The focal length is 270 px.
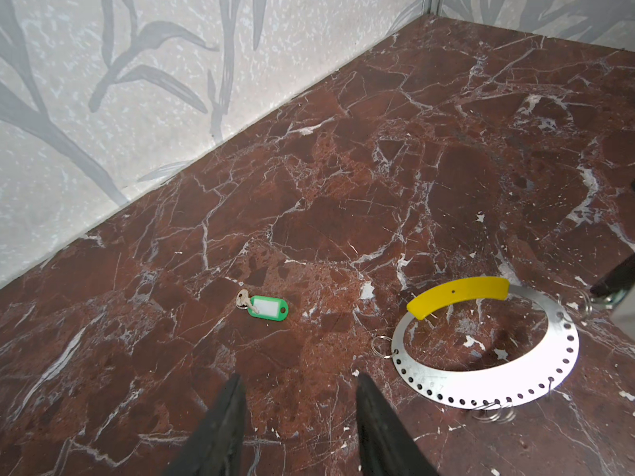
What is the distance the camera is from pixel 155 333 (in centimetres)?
30.0

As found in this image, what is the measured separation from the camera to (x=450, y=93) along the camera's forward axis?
0.460 metres

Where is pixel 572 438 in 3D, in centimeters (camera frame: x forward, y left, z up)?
(21.2, -18.7, -13.9)

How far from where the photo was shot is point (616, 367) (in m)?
0.232

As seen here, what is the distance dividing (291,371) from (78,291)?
1.058ft

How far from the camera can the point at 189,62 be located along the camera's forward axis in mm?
418

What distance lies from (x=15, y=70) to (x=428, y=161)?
1.765ft

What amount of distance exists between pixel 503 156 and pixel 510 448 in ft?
1.013

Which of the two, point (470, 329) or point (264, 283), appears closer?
point (470, 329)

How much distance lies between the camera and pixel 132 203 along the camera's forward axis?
16.93 inches

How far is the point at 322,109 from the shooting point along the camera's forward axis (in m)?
0.493

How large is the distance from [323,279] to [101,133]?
0.400m

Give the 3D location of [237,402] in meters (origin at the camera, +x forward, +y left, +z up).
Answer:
(0.083, 0.026, -0.049)

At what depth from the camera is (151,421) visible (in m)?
0.251

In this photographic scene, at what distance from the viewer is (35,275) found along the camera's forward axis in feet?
1.236

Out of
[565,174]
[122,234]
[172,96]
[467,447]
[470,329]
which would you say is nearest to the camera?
[467,447]

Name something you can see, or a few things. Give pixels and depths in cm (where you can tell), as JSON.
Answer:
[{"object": "keyring", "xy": [268, 308]}, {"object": "back wall", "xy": [85, 143], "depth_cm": 38.2}]

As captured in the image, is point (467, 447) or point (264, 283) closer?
point (467, 447)
